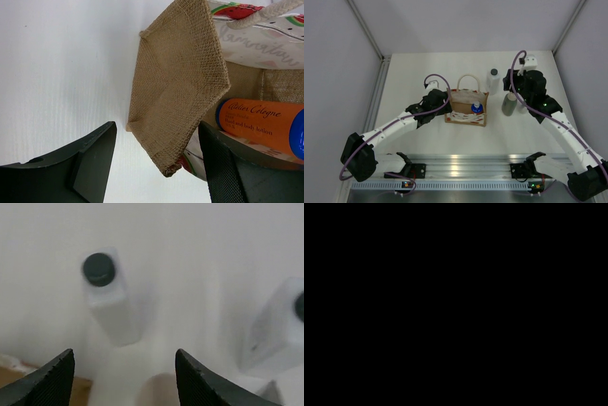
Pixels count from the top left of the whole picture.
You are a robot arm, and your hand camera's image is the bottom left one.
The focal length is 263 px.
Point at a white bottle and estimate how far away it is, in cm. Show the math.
Pixel: (111, 297)
Opposite edges: (87, 304), (127, 292)
Size in pixels = √((127 - 87)² + (304 - 292)²) = 42 px
Physical size ≈ 4.5 cm
Depth = focal length · physical size / size in pixels = 263 · 4.5 / 42 = 28.2 cm
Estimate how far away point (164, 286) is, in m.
0.455
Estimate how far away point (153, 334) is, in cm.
42.6
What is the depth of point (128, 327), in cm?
35.2
